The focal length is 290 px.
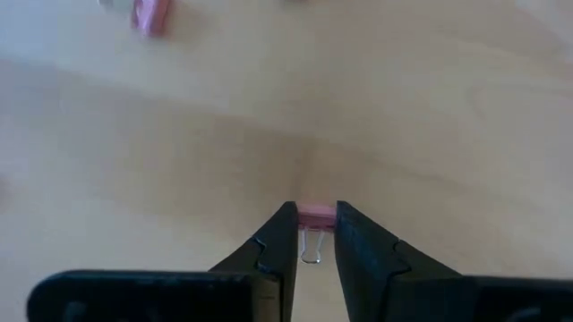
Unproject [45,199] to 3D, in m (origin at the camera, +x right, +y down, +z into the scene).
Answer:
(-0.106, 0.016, 0.125)

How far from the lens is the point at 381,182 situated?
11.1 centimetres

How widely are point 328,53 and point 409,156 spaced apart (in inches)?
1.89

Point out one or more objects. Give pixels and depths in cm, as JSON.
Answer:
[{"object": "small pink binder clip", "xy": [314, 216], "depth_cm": 10.8}]

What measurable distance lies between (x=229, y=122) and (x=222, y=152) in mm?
12

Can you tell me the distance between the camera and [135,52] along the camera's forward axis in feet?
0.35

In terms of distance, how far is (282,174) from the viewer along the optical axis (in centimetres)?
11.3

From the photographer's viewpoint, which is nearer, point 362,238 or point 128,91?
point 362,238

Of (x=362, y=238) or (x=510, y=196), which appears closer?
(x=362, y=238)

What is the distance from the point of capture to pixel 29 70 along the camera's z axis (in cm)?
11.2

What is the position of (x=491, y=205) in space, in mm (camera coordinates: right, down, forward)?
(77, 16, 109)

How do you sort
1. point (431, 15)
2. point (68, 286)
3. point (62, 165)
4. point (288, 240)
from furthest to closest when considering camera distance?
point (62, 165) → point (431, 15) → point (288, 240) → point (68, 286)

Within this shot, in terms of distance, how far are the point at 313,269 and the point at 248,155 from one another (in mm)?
55

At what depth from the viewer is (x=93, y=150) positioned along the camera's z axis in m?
0.12

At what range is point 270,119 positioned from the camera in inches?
4.27

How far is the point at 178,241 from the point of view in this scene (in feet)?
0.41

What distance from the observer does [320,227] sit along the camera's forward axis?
111mm
